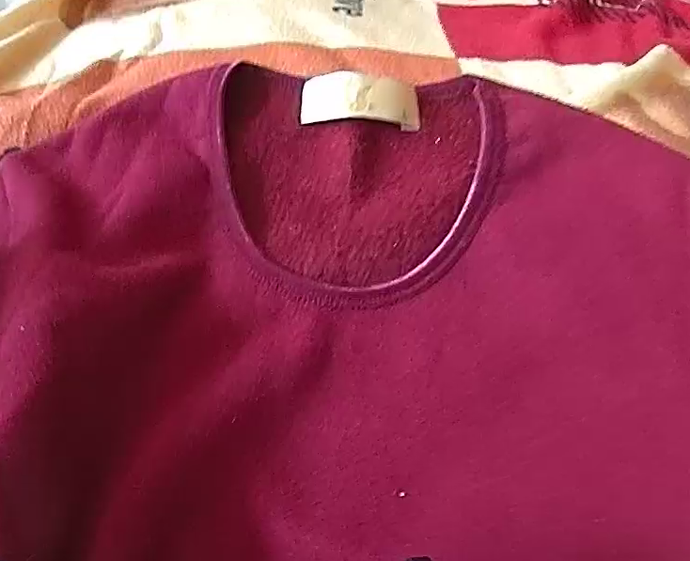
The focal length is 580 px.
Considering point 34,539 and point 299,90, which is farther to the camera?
point 299,90

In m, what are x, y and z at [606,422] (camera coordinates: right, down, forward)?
(0.081, 0.037, 0.160)

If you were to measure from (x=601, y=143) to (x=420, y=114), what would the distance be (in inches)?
2.83

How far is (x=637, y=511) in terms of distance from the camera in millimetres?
140

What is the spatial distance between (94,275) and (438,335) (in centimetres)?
11.8

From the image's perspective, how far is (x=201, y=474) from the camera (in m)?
0.161

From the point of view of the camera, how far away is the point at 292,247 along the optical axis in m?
0.213

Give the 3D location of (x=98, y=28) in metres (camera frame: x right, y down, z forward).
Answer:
(-0.143, -0.169, 0.322)

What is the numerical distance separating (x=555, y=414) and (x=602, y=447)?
18 millimetres

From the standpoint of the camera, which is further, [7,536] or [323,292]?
[323,292]

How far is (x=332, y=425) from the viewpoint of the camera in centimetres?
17.5

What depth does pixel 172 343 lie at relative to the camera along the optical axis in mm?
188

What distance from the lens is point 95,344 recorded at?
17.1 centimetres

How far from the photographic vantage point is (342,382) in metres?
0.184

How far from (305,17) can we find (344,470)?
251mm

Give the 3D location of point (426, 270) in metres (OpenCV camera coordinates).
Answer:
(0.028, -0.004, 0.201)

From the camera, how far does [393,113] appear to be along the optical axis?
222mm

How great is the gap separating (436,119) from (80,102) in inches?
6.70

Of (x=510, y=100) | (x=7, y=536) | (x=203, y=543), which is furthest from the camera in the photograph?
(x=510, y=100)

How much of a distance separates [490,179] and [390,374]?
0.263 ft

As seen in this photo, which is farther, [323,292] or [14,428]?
[323,292]

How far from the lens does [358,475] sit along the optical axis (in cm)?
16.5

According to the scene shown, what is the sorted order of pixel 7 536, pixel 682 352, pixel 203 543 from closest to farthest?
1. pixel 7 536
2. pixel 203 543
3. pixel 682 352
